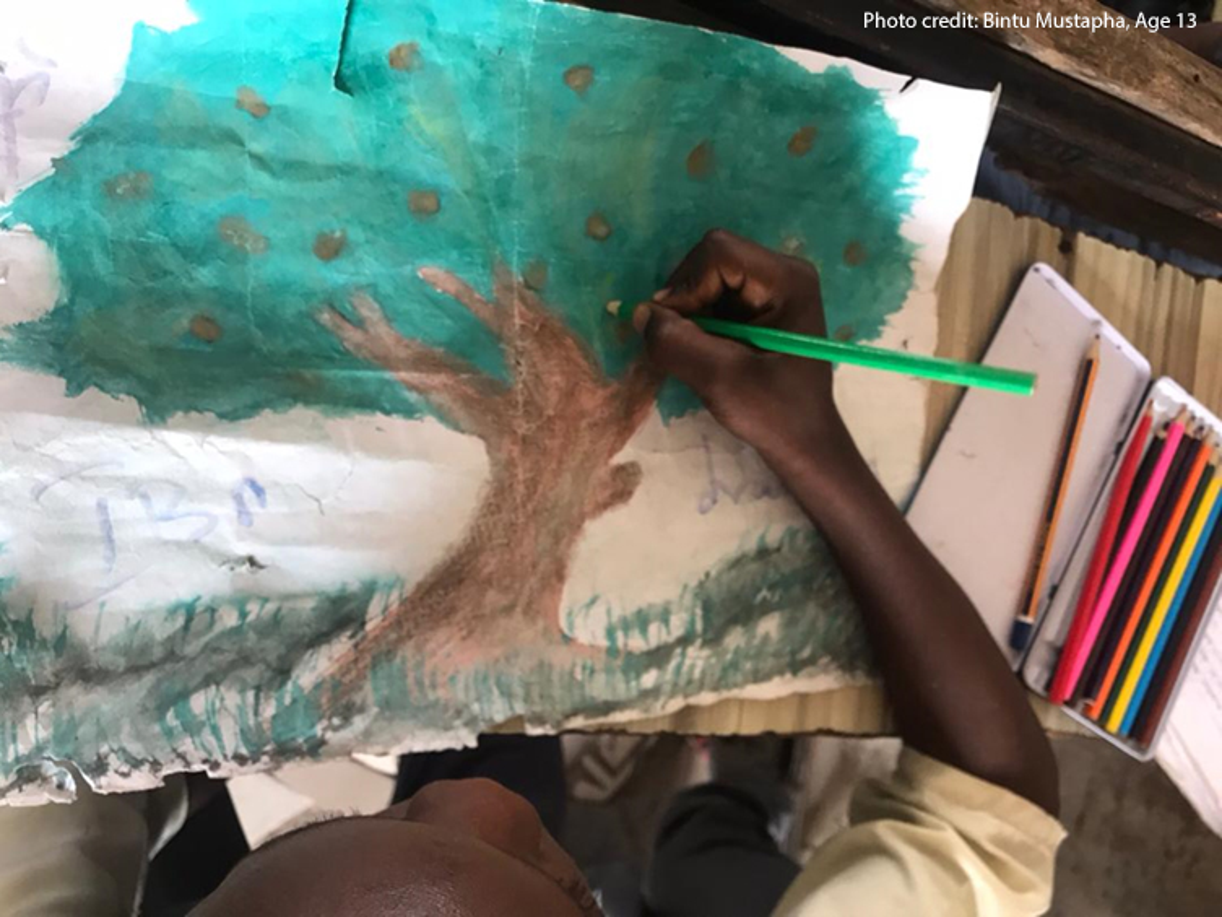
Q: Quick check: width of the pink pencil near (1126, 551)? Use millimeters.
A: 7 mm
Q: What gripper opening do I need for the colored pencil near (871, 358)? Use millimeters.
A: Just about 8 mm.
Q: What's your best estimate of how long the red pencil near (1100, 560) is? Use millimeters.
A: Around 158 mm long.
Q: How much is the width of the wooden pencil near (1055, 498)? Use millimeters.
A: 7 mm wide.
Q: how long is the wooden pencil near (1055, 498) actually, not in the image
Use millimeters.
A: Roughly 166 mm.
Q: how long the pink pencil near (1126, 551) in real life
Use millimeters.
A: Looks like 153 mm.
